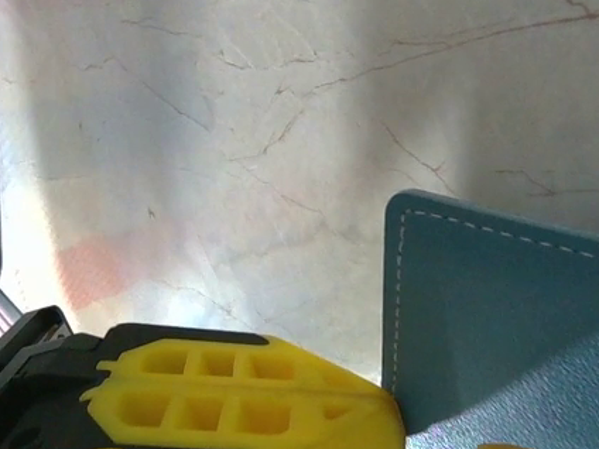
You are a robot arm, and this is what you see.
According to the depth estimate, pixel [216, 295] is 20.5 cm from the camera.
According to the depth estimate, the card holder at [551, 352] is 9.7 cm from the camera.
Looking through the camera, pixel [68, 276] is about 33.8 cm away.
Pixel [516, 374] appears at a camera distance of 10.3 cm.
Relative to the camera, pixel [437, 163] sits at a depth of 11.7 cm.
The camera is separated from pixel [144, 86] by 19.7 cm.
